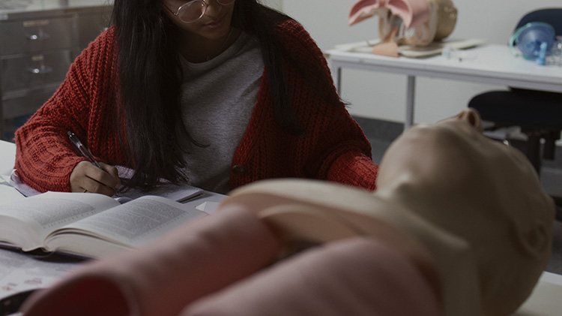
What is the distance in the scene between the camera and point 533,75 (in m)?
2.28

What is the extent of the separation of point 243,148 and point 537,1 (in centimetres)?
259

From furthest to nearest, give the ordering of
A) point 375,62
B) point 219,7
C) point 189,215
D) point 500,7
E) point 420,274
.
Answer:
point 500,7, point 375,62, point 219,7, point 189,215, point 420,274

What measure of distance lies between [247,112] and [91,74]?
0.34 metres

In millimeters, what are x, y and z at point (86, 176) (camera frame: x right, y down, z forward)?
(-350, 32, 1147)

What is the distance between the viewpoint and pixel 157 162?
124cm

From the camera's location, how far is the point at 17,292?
729 millimetres

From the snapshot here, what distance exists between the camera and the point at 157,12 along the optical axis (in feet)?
4.20

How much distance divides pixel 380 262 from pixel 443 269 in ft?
0.16

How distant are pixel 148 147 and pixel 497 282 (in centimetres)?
85

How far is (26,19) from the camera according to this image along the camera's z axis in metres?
3.25

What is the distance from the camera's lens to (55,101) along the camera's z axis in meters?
1.38

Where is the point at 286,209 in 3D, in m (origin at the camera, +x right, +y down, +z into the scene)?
(0.00, 0.04, 0.47)

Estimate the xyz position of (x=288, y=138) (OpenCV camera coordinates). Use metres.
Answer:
(0.02, -0.04, 1.35)

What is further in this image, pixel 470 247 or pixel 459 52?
pixel 459 52

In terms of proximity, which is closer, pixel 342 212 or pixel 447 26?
pixel 342 212

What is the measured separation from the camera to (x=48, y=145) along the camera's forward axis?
127cm

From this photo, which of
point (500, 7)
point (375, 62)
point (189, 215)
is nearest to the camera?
point (189, 215)

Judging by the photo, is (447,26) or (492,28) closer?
(447,26)

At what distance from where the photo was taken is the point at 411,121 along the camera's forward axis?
10.1ft

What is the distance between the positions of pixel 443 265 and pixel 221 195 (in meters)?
0.79

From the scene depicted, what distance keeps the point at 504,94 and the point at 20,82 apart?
240cm

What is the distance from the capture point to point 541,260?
59cm
